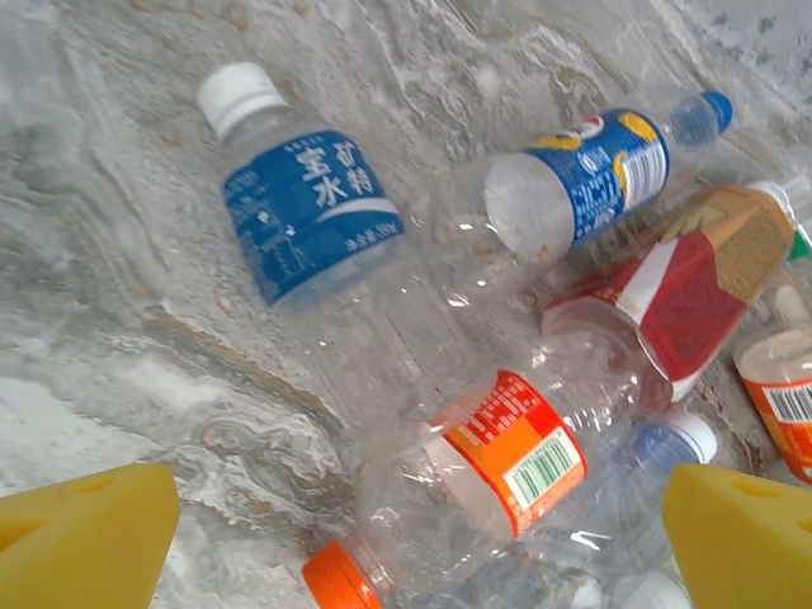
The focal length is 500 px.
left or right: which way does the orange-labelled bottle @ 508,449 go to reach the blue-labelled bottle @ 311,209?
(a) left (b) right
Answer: (a) left
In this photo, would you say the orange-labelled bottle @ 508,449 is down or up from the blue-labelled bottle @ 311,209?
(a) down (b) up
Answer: (a) down
